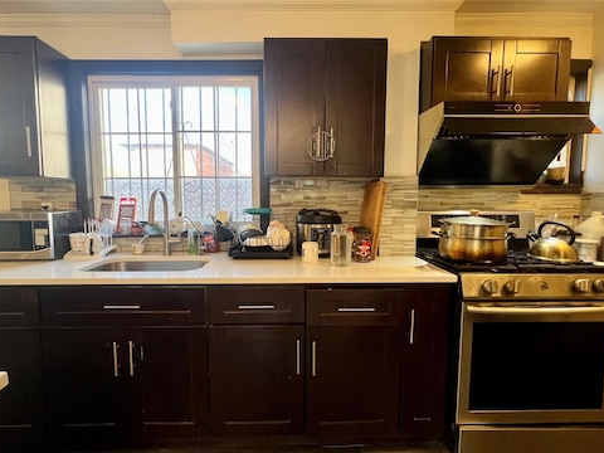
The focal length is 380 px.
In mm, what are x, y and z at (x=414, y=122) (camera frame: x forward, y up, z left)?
(2275, 622, -673)

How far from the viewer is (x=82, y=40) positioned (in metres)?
2.37

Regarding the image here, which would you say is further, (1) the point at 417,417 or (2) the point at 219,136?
(2) the point at 219,136

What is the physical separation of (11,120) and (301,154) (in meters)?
1.60

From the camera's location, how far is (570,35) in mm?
2488

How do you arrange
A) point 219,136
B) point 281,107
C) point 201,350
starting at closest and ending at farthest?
point 201,350
point 281,107
point 219,136

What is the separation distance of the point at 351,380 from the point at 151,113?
208cm

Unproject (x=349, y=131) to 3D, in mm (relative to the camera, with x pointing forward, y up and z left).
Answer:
(2142, 538, -266)

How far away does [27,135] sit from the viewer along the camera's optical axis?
2.05 m

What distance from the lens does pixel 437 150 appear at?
7.16 feet

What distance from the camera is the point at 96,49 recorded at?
7.81ft

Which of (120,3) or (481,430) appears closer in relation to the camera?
(481,430)

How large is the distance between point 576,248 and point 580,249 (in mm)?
19

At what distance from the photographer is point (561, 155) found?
2.61 meters

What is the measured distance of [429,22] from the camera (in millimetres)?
2210

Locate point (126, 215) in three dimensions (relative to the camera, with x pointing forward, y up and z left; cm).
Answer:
(250, 7, 118)

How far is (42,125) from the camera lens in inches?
82.0

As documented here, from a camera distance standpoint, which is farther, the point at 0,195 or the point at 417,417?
the point at 0,195

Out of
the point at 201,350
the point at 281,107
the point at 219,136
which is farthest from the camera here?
the point at 219,136

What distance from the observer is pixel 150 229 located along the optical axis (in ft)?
8.13

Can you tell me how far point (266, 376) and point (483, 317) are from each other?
106 cm

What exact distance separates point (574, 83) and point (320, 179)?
1840mm

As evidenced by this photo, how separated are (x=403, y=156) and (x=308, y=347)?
126 cm
